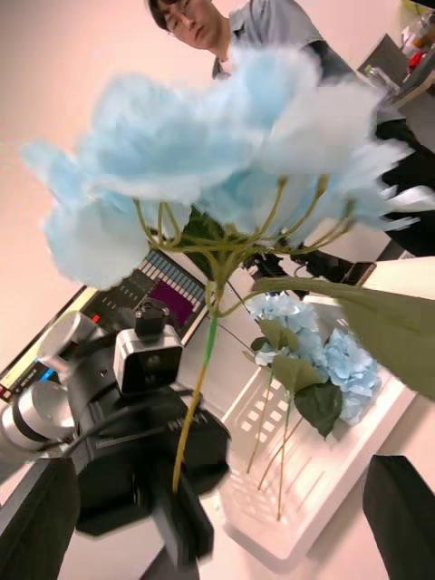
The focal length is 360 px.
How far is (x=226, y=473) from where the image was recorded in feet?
0.87

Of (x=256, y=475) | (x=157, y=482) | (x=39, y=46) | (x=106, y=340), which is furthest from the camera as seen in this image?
(x=39, y=46)

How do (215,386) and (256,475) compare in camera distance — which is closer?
(256,475)

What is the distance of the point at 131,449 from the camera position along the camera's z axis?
22.9 cm

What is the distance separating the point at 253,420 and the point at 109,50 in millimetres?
2213

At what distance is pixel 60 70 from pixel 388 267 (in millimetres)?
2119

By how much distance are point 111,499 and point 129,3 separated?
100.03 inches

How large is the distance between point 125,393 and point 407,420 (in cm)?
40.7

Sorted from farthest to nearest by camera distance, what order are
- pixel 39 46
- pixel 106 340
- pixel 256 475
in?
pixel 39 46 → pixel 256 475 → pixel 106 340

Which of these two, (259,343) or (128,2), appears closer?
(259,343)

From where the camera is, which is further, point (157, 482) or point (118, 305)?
point (118, 305)

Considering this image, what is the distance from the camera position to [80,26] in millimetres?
1982

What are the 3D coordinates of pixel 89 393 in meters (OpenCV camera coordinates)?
(-0.101, 0.084, 0.290)

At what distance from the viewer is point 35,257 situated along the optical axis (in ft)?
6.83

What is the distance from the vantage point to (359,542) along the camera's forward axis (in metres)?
0.42

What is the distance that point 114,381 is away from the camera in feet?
0.96

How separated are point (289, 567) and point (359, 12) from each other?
2634mm

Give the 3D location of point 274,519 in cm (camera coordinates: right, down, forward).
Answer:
(9.4, 34.9, 53.9)

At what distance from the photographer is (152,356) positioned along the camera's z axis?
232 mm

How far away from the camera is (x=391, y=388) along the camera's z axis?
0.52 m

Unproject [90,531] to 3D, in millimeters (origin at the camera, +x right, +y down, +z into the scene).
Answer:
(-80, 156, 229)

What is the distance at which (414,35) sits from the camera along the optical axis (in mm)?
1988

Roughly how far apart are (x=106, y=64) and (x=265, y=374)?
2108mm
